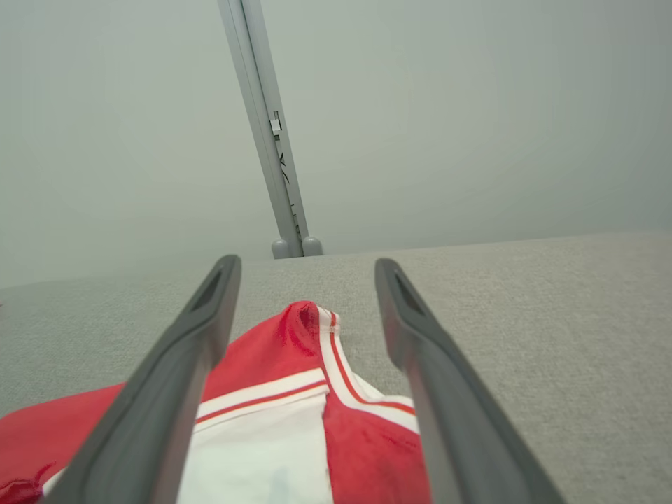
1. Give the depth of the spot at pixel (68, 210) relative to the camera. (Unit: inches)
about 30.0 inches
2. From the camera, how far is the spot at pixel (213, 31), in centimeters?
about 55.5 centimeters
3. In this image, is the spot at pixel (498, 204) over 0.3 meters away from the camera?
yes
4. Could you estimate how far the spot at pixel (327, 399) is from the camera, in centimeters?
about 21.8 centimeters
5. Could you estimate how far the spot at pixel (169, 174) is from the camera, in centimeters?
about 69.0 centimeters
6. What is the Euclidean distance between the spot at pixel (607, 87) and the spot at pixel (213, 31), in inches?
about 25.2 inches
